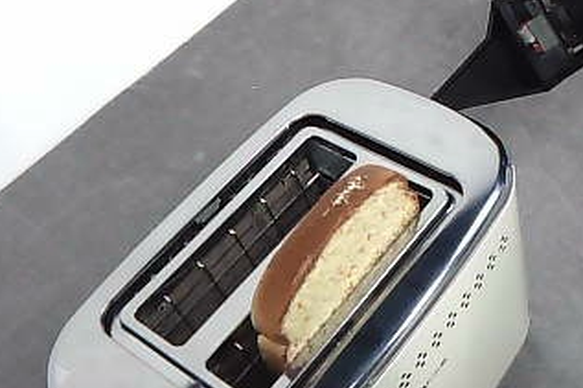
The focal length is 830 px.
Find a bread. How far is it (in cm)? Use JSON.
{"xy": [365, 217], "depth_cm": 39.3}
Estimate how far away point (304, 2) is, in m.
0.845
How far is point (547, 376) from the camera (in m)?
0.562
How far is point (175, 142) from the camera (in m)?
0.754
